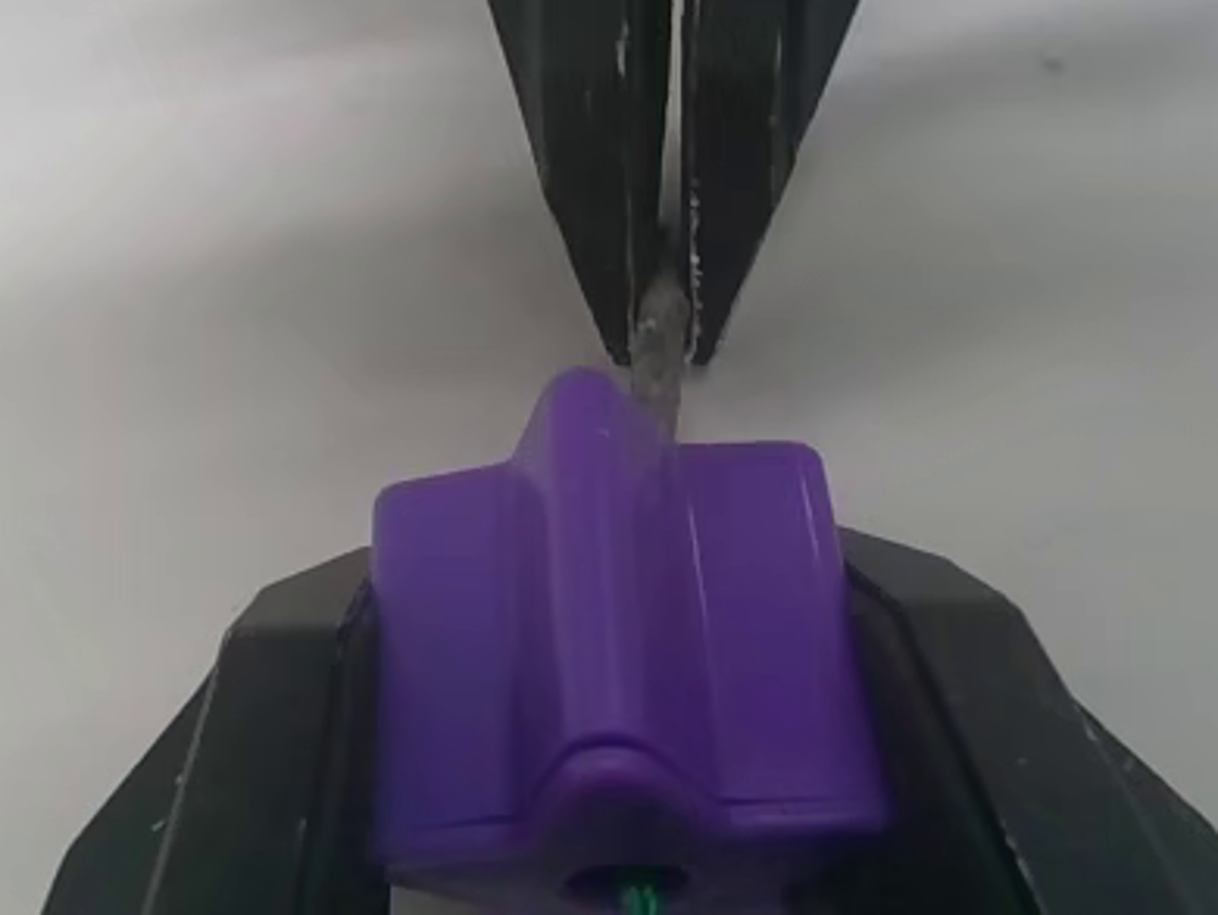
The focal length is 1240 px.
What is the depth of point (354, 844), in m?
0.07
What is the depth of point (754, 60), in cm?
9.6
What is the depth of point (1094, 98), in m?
0.12
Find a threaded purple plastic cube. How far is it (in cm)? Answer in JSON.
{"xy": [616, 685], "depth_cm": 6.8}
